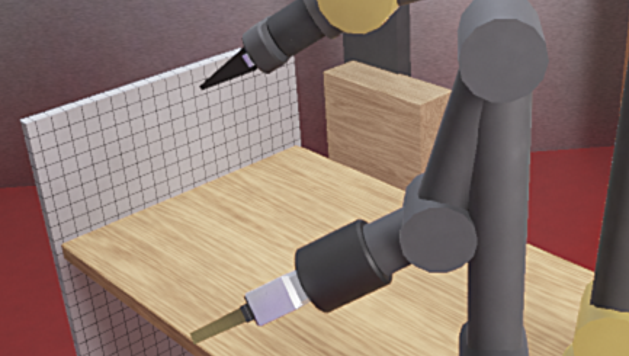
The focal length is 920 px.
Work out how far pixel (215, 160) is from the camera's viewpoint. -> Approx. 1.72 m
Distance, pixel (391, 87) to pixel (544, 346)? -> Approx. 1.40 m
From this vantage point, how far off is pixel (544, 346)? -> Approx. 1.22 m
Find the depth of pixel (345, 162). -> Approx. 2.76 m
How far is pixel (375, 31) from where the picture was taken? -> Approx. 2.63 m
